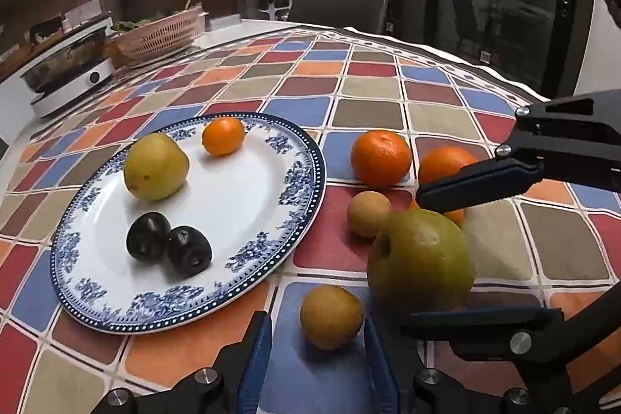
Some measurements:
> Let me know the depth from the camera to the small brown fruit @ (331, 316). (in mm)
~119 mm
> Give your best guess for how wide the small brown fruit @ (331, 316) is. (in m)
~0.03 m
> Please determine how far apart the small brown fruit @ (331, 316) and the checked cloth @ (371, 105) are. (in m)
~0.25 m
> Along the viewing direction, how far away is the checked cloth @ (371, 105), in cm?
~29 cm
